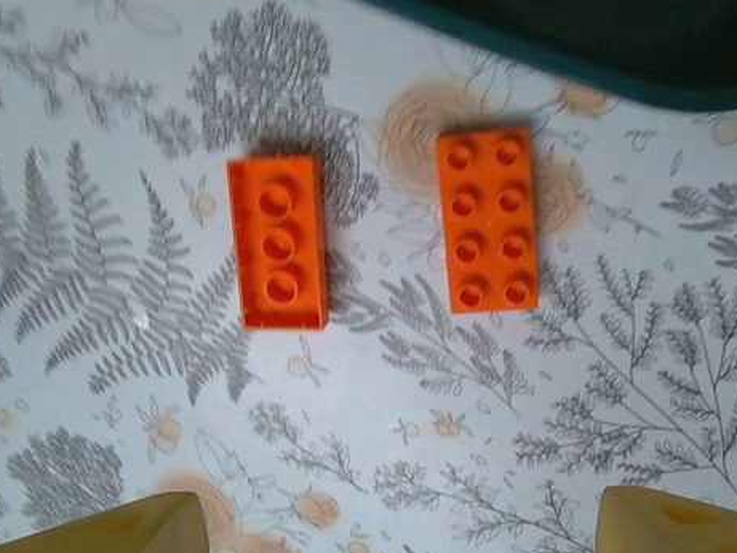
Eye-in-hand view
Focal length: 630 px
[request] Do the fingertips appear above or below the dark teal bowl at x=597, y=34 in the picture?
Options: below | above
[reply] below
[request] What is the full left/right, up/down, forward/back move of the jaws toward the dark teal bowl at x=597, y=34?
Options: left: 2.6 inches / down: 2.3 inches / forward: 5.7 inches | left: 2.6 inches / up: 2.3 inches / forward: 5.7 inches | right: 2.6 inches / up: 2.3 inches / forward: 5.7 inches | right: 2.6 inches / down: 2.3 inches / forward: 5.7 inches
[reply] right: 2.6 inches / up: 2.3 inches / forward: 5.7 inches
